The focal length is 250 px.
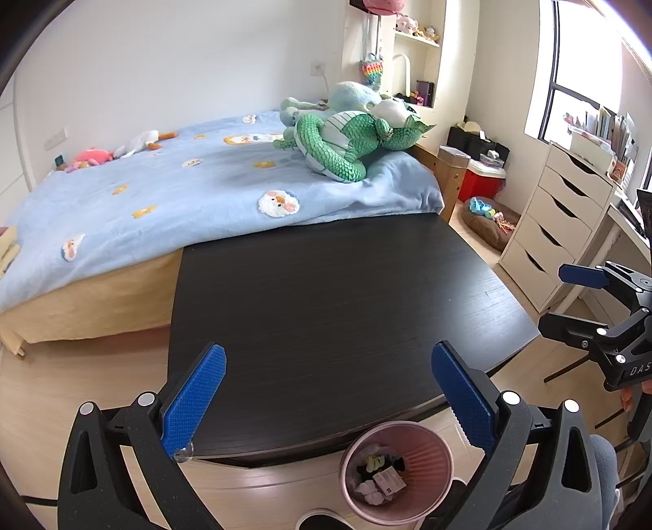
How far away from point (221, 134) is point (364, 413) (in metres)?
1.265

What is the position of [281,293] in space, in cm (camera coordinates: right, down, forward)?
(-7.2, 2.6, 37.2)

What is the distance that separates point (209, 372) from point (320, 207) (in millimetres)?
444

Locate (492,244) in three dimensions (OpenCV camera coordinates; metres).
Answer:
(0.893, -0.173, 1.160)

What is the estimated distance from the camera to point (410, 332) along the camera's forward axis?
0.333 meters

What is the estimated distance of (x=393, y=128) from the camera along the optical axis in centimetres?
54.6

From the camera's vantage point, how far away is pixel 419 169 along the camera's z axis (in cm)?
57.2

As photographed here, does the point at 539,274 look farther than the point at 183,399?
Yes

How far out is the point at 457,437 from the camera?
52.7 centimetres

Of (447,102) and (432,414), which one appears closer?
(432,414)

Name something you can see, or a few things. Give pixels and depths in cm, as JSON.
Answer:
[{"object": "dark table", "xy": [327, 302], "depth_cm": 36.5}, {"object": "pink trash bin", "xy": [398, 472], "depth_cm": 44.3}]

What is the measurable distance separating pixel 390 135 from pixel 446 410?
2.484 ft

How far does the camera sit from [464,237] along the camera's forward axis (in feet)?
3.964

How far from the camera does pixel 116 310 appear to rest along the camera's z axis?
47.1cm

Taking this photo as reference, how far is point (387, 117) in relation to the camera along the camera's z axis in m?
0.538

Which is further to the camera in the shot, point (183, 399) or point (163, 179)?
point (163, 179)

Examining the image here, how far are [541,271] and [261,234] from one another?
1.130 metres

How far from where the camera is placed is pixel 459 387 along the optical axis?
83mm
